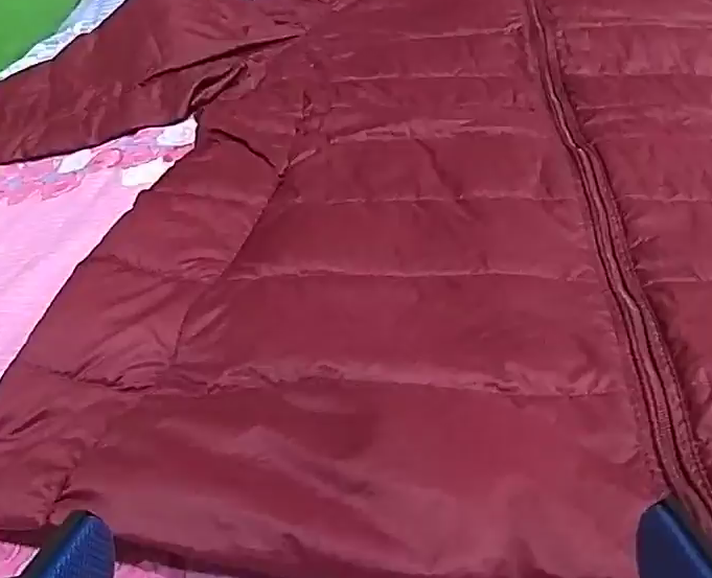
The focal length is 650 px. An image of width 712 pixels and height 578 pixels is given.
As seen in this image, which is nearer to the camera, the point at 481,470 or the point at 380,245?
the point at 481,470

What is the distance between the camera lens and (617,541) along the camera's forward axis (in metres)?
0.149

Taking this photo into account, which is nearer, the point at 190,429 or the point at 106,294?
the point at 190,429

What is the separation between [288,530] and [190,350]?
0.105 m

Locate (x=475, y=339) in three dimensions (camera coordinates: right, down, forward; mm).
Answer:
(42, 18, 225)

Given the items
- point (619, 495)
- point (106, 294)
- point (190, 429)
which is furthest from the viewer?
point (106, 294)

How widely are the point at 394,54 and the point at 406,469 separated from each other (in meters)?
0.362

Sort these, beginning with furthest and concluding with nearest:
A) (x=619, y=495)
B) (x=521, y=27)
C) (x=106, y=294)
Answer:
(x=521, y=27) > (x=106, y=294) > (x=619, y=495)

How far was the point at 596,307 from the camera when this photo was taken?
0.759ft

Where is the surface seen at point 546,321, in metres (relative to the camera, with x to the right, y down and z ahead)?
(0.069, 0.011, 0.227)

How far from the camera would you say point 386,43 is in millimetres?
471

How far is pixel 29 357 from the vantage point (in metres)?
0.257

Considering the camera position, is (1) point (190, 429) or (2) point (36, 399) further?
(2) point (36, 399)

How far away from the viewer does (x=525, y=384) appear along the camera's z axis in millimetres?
204

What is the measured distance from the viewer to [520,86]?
406 mm

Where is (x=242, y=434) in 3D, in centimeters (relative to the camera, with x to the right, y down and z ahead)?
(-3.5, 4.4, 19.2)

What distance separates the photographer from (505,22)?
462 millimetres

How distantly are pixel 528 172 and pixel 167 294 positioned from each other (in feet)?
0.608

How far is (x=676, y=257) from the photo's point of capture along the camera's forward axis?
24.6 centimetres

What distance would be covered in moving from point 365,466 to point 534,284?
4.31 inches

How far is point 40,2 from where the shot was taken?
609 mm

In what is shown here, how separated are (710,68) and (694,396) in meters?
0.332

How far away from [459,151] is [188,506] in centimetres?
24.6
